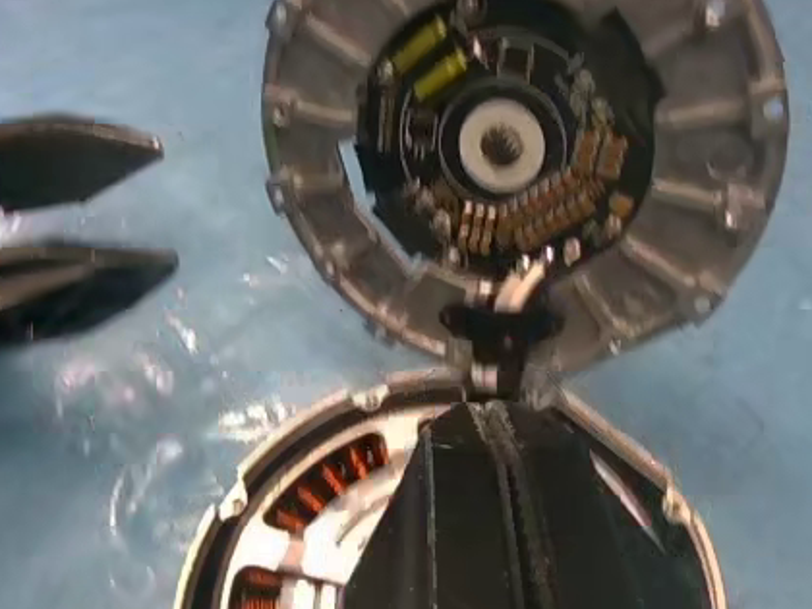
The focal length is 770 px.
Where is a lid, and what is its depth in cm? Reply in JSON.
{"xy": [522, 78], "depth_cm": 12.6}
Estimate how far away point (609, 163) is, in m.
0.128
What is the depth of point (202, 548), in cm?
15.7
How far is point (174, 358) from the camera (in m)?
0.238
